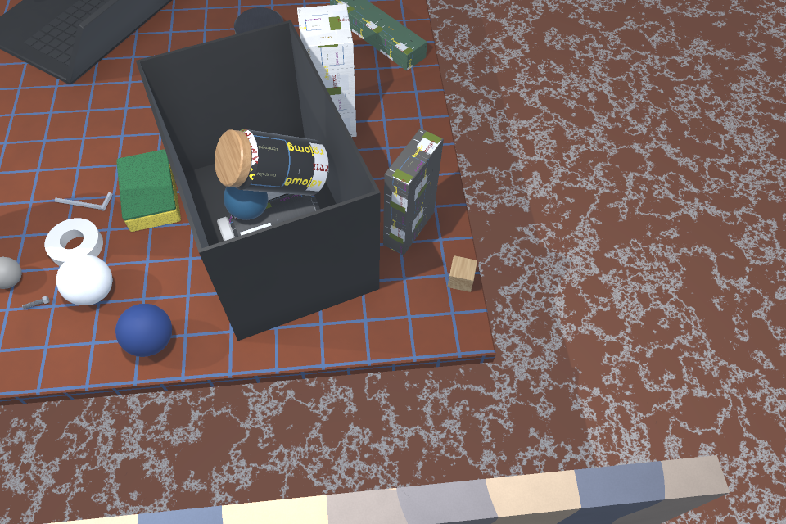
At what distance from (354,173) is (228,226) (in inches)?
8.07

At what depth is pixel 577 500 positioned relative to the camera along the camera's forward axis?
349mm

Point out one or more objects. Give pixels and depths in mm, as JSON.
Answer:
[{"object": "jar", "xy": [271, 162], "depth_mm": 783}]

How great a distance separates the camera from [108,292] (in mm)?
868

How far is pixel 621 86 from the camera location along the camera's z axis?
6.687 feet

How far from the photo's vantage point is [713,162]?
189.0 cm

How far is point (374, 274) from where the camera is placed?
0.859 m

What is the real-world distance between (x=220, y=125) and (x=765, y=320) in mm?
1404

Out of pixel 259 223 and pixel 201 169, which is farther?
pixel 201 169

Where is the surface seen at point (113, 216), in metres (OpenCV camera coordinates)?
(-0.405, -0.066, 0.950)

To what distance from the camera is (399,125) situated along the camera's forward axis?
1.053 metres

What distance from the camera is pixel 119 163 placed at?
956mm

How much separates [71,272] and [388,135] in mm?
500

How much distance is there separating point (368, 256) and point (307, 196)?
0.477 feet

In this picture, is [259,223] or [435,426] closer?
[259,223]

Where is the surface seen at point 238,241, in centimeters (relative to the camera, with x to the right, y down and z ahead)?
(-16.0, -2.1, 67.9)

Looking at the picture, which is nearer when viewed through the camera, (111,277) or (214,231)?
(111,277)

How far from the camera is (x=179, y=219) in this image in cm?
94.4
